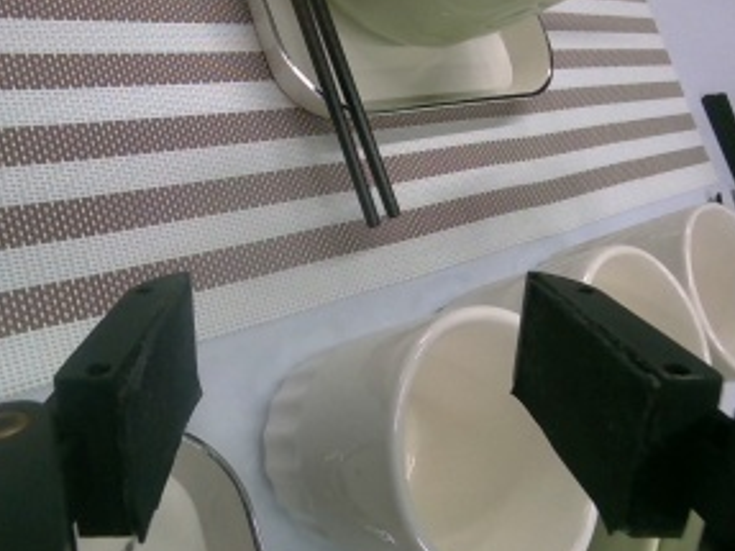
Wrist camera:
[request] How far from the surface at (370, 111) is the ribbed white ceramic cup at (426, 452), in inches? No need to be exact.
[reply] 5 in
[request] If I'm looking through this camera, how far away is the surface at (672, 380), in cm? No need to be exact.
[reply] 7 cm
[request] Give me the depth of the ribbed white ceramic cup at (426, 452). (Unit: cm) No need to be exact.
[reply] 18 cm
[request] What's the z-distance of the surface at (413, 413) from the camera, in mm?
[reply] 191 mm
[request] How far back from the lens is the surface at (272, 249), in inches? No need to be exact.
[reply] 7 in
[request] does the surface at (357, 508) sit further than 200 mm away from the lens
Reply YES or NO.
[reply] NO
